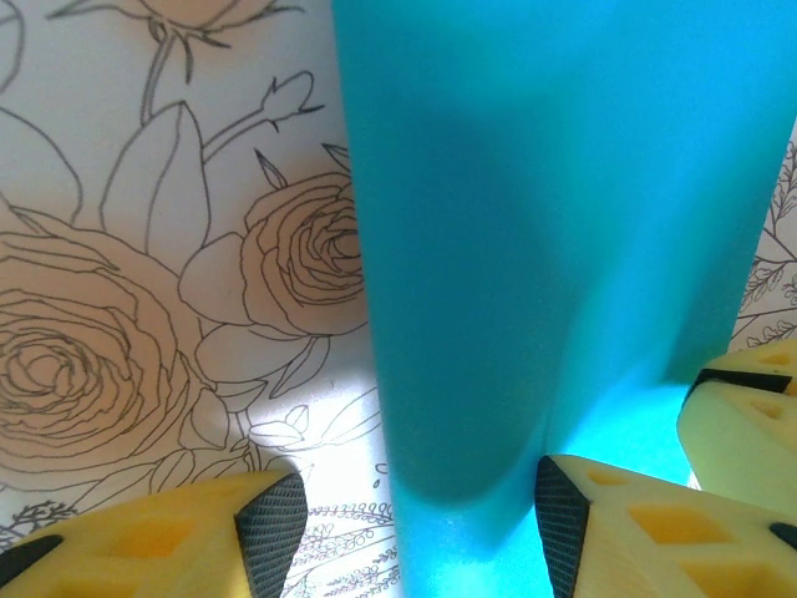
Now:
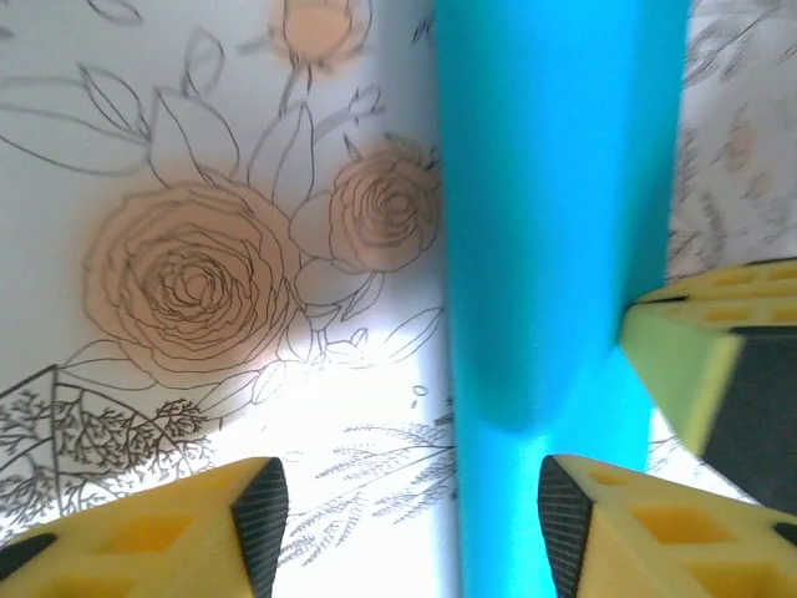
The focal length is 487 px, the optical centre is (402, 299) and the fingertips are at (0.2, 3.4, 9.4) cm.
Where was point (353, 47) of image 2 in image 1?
[258, 12]
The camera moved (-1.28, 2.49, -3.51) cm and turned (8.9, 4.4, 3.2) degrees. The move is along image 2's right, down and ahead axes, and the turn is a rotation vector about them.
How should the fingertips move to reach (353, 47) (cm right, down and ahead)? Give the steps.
Match in image 1: (258, 12)
Lens distortion: small
Corrected for the turn = (258, 12) rotated by (-8.9, -4.4, -3.2) degrees = (215, 109)
Shift in x = 215 - 353 = -138 px
Pixels from centre = 215 - 402 = -187 px
Depth = (focal length * move right - pixels from centre * move ahead) / shift = (487 * (-1.28) - (-187) * (-3.51)) / (-138) = (-623.36 - 656.37) / (-138) = -1279.73 / (-138) = 9.3 cm
Right of the camera = (x - centre x) * depth / focal length = (353 - 402) * 9.3 / 487 = -0.9 cm
Down from the camera = (y - centre y) * depth / focal length = (47 - 299) * 9.3 / 487 = -4.8 cm
Offset = (right, down, depth) - fingertips = (-0.9, -4.8, 9.3) - (0.2, 3.4, 9.4) = (-1.1, -8.2, -0.1) cm
Is that point where the fingertips would close? no
